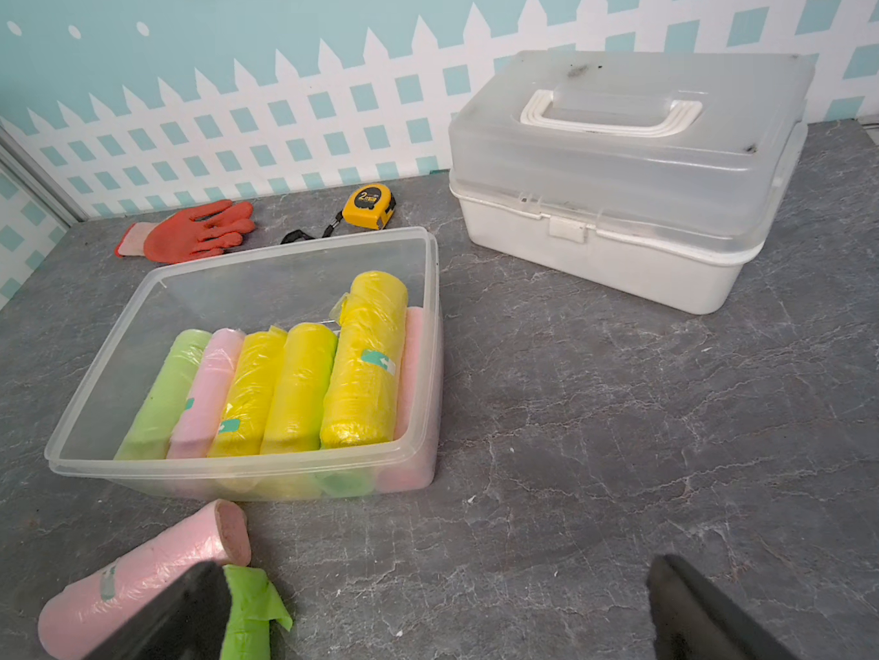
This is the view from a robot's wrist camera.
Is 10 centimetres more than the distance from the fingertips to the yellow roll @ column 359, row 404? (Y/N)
N
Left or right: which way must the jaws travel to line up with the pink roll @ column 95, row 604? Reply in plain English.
The pink roll @ column 95, row 604? left.
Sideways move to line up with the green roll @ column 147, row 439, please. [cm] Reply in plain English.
From here, 24.9 centimetres left.
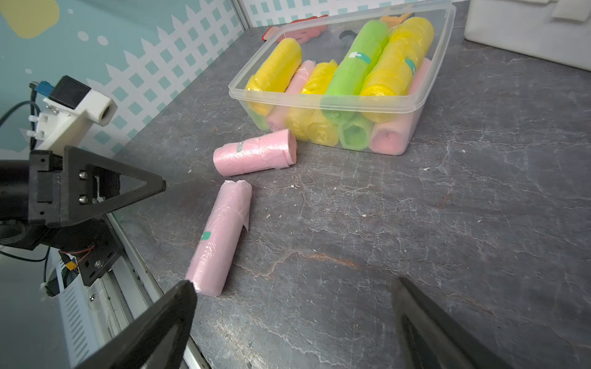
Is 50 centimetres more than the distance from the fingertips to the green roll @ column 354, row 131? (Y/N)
Y
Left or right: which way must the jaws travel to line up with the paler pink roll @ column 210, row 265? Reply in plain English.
The paler pink roll @ column 210, row 265? left.
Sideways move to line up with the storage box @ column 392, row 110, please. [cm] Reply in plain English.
From here, 10.3 centimetres right.
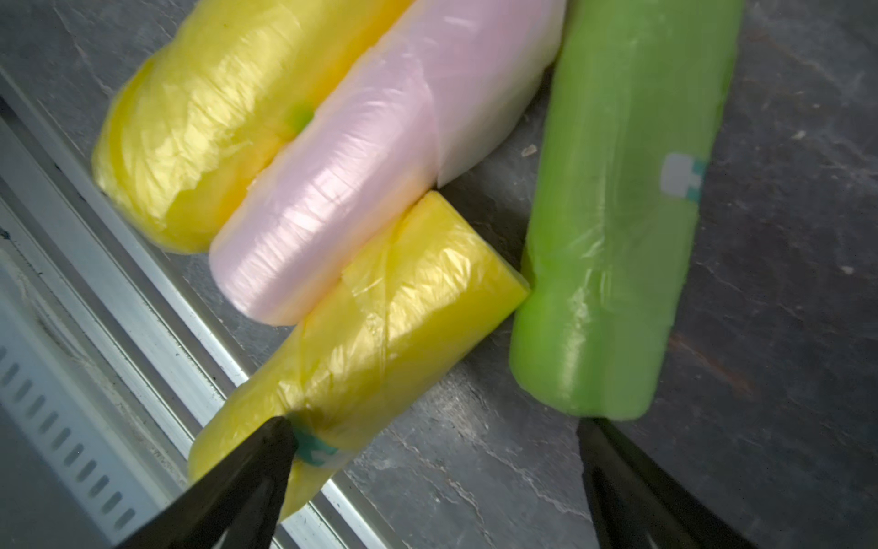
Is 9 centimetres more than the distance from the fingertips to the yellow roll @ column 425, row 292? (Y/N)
Y
